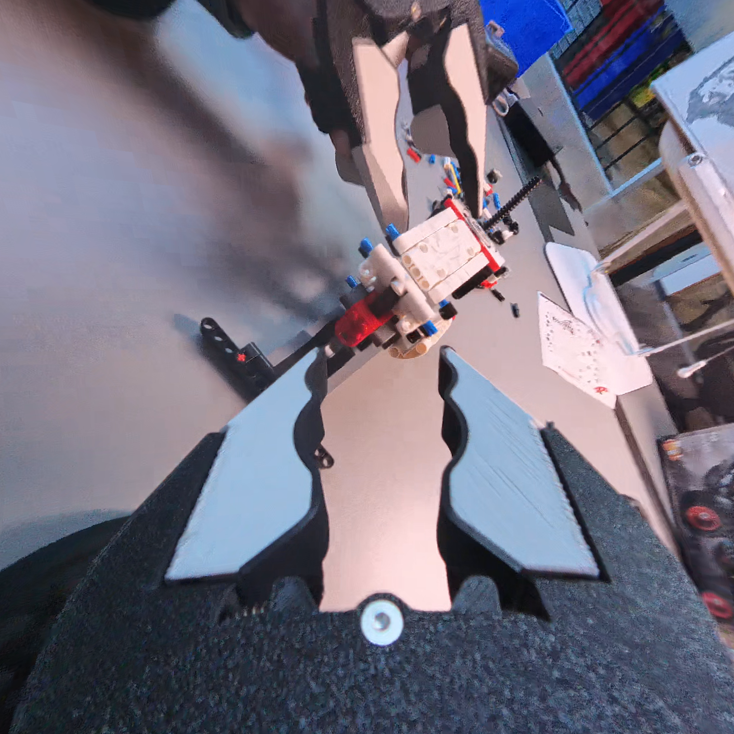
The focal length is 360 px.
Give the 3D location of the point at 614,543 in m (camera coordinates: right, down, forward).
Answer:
(0.046, 0.033, 0.062)

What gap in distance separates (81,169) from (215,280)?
3.23 inches

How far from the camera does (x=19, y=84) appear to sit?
0.207 metres

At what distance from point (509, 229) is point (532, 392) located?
0.740 ft

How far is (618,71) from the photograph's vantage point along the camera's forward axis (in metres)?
3.884

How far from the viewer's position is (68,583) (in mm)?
125

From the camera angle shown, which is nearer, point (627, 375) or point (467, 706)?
point (467, 706)

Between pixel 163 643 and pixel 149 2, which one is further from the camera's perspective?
pixel 149 2

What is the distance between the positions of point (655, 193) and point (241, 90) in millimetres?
5777

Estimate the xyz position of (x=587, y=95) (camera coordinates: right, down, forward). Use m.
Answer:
(2.469, -2.992, 4.113)

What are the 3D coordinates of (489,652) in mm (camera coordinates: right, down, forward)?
(17, 38, 45)

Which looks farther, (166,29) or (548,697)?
(166,29)

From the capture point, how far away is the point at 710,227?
375 mm

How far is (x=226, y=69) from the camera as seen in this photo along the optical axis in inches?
11.60

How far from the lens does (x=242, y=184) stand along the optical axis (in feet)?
0.852

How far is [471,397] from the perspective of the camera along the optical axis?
10.4cm

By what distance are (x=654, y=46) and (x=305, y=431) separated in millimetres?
5556

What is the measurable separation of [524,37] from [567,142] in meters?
3.566

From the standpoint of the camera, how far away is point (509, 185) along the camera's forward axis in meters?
0.508

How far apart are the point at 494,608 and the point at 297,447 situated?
0.054 metres

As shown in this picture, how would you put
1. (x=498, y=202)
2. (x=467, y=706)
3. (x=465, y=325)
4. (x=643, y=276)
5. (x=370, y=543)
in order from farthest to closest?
(x=643, y=276), (x=498, y=202), (x=465, y=325), (x=370, y=543), (x=467, y=706)

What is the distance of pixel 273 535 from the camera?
6.7 centimetres

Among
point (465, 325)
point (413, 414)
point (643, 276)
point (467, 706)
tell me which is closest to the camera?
point (467, 706)
